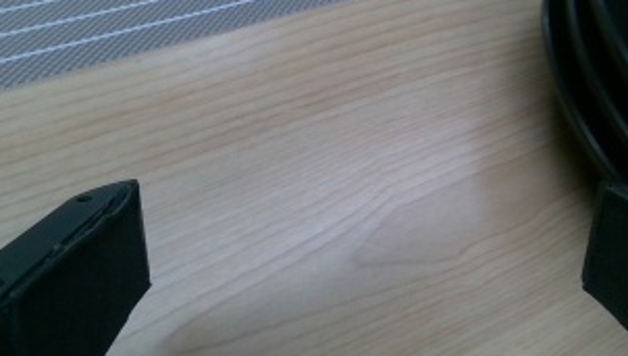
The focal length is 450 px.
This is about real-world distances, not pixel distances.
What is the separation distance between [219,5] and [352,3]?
0.06 meters

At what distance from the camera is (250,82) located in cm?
16.9

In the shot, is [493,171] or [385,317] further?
[493,171]

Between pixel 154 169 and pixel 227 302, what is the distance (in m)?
0.05

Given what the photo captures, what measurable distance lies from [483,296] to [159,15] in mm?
158

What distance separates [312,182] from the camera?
0.501 ft

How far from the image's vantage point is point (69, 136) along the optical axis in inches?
5.92

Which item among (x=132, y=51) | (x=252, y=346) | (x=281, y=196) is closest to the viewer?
(x=252, y=346)

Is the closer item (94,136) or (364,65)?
(94,136)

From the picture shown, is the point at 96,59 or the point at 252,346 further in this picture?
the point at 96,59

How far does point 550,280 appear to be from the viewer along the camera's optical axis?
14.6cm

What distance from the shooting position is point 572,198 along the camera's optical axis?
0.16 m

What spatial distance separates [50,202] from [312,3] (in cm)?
12.7

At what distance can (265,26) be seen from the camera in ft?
0.60

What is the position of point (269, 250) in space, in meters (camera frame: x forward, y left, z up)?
(0.140, 0.014, -0.022)

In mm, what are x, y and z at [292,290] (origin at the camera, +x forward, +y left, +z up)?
(135, 6, -33)

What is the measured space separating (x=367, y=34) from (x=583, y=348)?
0.14m

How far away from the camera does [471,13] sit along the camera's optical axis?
0.662 ft

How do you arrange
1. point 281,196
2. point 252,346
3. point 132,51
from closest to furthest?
1. point 252,346
2. point 281,196
3. point 132,51

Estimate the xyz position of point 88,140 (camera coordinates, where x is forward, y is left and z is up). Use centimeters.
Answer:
(15.0, 7.5, 1.2)

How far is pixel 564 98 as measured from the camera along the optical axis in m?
0.15

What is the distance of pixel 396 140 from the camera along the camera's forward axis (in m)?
0.17

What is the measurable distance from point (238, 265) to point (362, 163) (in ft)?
0.18
